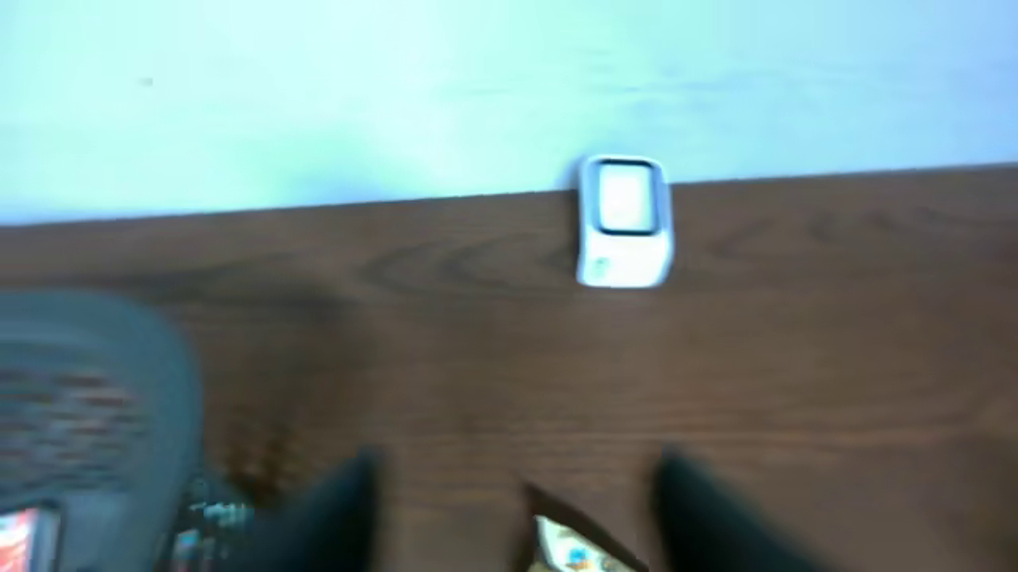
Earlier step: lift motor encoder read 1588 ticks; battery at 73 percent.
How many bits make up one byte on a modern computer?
Eight bits
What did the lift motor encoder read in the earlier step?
1588 ticks
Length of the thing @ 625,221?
13.5cm.
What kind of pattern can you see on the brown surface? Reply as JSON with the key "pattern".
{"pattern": "wood grain"}
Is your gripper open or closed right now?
My gripper is open.
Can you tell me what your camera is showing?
A small white device with a square window sits near the far edge of a brown wooden surface, with part of a grey plastic container with holes on the left and my blurry dark gripper fingers at the bottom.
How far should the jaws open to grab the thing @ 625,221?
9.3cm.
